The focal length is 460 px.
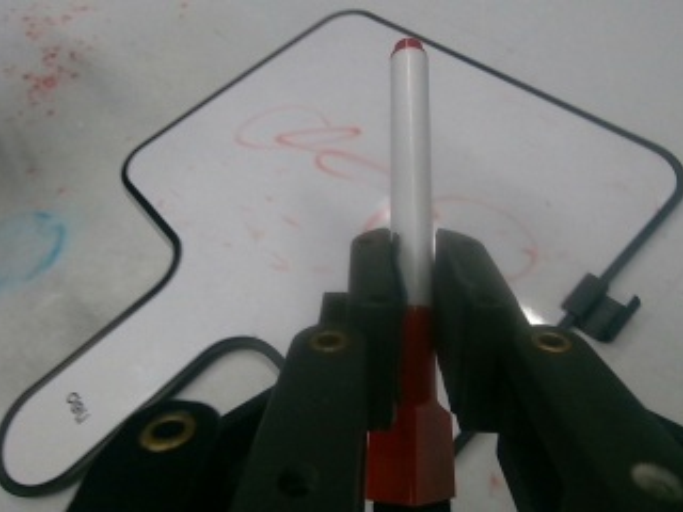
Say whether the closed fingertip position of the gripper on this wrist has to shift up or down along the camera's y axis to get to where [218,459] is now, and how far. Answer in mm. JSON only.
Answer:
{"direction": "down", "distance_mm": 18}

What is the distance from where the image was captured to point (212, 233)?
0.20 meters

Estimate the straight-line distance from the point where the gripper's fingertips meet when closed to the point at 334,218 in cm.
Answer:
8.2

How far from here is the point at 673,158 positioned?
168 mm

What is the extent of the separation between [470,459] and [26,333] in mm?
179

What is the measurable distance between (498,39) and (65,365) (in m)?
0.24

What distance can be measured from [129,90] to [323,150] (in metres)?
0.14

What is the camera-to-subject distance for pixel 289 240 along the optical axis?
0.19m

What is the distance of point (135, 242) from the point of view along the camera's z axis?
0.21m

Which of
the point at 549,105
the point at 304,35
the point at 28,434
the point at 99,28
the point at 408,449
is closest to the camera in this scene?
the point at 408,449

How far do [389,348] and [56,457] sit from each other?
0.461 ft

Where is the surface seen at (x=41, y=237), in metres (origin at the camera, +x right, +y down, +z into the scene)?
(-0.139, -0.008, 0.225)

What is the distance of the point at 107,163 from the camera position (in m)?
0.24

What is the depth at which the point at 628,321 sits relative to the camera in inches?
5.64

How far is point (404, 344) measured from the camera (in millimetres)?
98

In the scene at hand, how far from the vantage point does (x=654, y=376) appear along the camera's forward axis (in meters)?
0.13

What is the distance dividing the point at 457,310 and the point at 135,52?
0.29m

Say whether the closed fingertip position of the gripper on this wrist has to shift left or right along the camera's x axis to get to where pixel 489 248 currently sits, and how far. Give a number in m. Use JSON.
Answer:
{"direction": "right", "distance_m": 0.037}

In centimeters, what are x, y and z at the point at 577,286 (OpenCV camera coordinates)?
(7.8, 1.0, 14.8)

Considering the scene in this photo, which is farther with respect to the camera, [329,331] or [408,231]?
[408,231]

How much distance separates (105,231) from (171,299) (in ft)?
0.20

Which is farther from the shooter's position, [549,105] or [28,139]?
[28,139]

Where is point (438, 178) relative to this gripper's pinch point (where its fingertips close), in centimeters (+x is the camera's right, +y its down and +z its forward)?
(2.3, -4.0, 7.6)

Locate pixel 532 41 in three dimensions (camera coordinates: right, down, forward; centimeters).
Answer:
(9.5, -10.7, 22.4)

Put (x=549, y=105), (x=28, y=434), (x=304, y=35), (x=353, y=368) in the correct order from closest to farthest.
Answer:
(x=353, y=368) < (x=28, y=434) < (x=549, y=105) < (x=304, y=35)

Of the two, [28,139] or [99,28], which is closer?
[28,139]

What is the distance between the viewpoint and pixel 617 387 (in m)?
0.06
